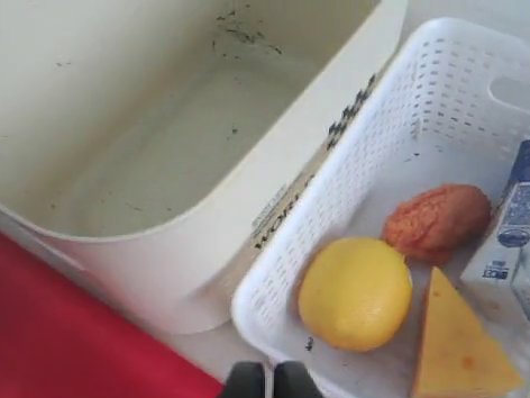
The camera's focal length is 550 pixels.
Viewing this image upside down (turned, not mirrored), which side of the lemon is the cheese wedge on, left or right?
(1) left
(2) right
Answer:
(1) left
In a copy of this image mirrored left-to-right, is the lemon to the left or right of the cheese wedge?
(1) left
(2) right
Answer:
(2) right
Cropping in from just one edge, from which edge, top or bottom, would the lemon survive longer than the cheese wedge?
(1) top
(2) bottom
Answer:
(2) bottom
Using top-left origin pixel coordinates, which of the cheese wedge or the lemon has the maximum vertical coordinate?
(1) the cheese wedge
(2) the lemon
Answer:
(1) the cheese wedge
